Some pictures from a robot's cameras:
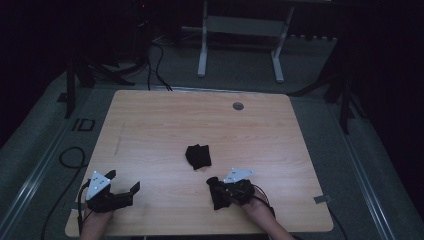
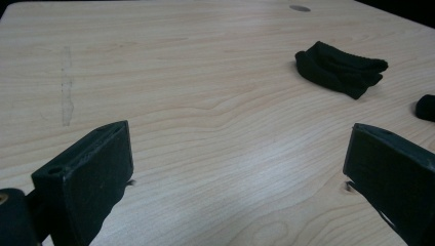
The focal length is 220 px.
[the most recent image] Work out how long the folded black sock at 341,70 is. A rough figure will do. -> 100 mm
